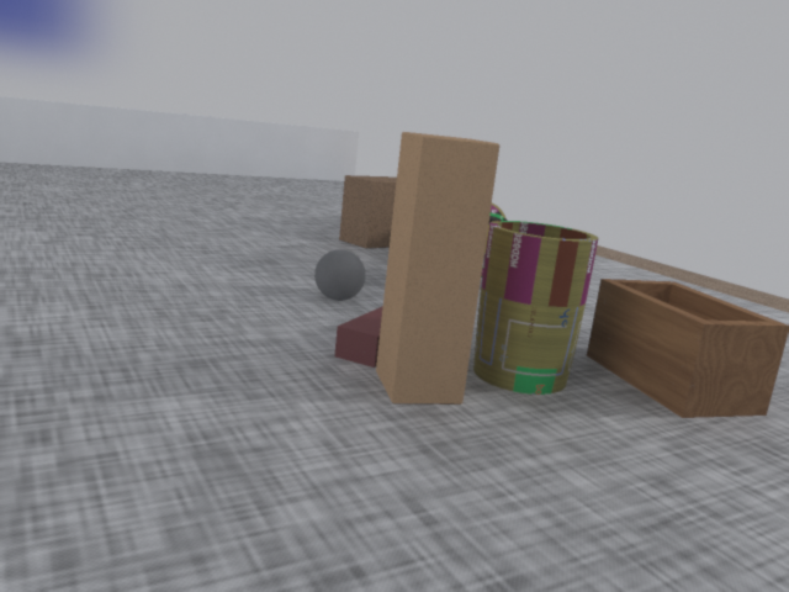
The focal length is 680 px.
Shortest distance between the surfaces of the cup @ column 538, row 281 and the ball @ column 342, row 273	12.8 cm
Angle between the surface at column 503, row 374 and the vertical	4 degrees
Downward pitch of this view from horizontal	15 degrees
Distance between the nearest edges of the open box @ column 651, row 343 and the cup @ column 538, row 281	3.8 cm
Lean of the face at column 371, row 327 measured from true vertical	89 degrees
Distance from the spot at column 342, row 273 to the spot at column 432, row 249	18.7 cm
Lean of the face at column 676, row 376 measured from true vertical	0 degrees
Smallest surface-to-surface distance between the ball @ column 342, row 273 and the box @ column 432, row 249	13.2 cm
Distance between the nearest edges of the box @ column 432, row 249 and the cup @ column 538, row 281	2.0 cm
